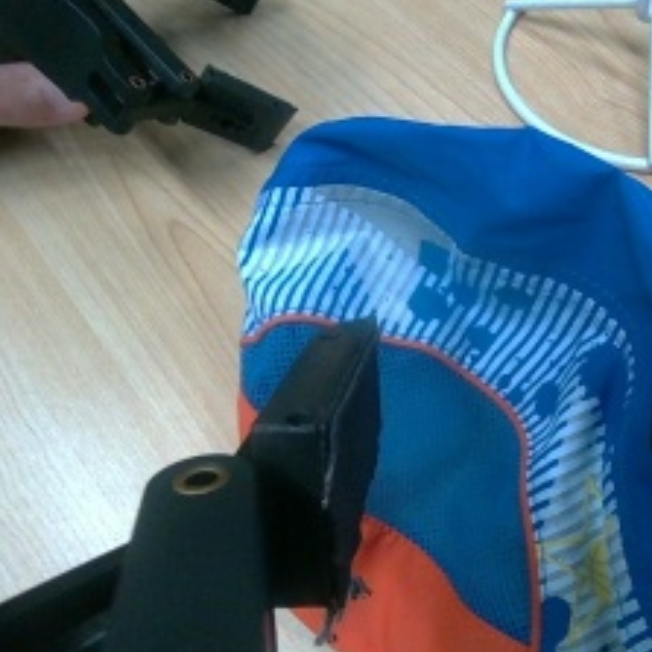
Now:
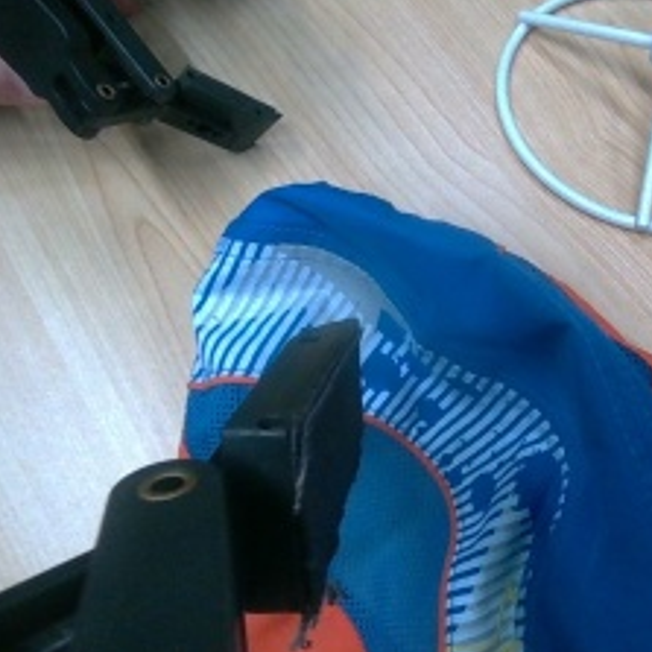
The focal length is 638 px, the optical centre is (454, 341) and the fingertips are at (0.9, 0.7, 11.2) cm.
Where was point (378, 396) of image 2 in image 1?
[429, 325]
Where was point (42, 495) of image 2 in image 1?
[103, 483]
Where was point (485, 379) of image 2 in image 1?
[535, 278]
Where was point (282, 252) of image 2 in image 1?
[320, 195]
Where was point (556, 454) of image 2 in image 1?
[617, 340]
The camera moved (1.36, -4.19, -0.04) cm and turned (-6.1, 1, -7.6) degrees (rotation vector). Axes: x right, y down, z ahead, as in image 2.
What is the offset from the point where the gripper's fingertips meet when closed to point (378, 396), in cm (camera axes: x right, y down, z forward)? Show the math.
In image 1: (429, 325)
Lens distortion: small
Without the rotation = (429, 325) rotated by (6.1, -1, 7.6) degrees = (424, 253)
Shift in y = 253 - 396 = -143 px
Pixels from centre = 253 - 341 = -88 px
Depth = (focal length * move down - pixels from centre * move ahead) / shift = (638 * (-4.19) - (-88) * (-0.04)) / (-143) = (-2673.22 - 3.52) / (-143) = -2676.74 / (-143) = 18.7 cm
Right of the camera = (x - centre x) * depth / focal length = (378 - 454) * 18.7 / 638 = -2.2 cm
Down from the camera = (y - centre y) * depth / focal length = (396 - 341) * 18.7 / 638 = 1.6 cm
Offset = (right, down, depth) - fingertips = (-2.2, 1.6, 18.7) - (0.9, 0.7, 11.2) = (-3.1, 0.9, 7.5) cm
Is that point where the fingertips would close? no
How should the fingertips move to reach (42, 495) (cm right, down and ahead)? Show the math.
In image 1: (103, 483)
Lens distortion: small
Without the rotation = (103, 483) rotated by (6.1, -1, 7.6) degrees = (82, 367)
Shift in y = 367 - 495 = -128 px
Pixels from centre = 367 - 341 = 26 px
Depth = (focal length * move down - pixels from centre * move ahead) / shift = (638 * (-4.19) - 26 * (-0.04)) / (-128) = (-2673.22 - (-1.04)) / (-128) = -2672.18 / (-128) = 20.9 cm
Right of the camera ≈ -13.7 cm
Down from the camera ≈ 5.1 cm
Offset = (right, down, depth) - fingertips = (-13.7, 5.1, 20.9) - (0.9, 0.7, 11.2) = (-14.6, 4.4, 9.7) cm
Is that point where the fingertips would close? no
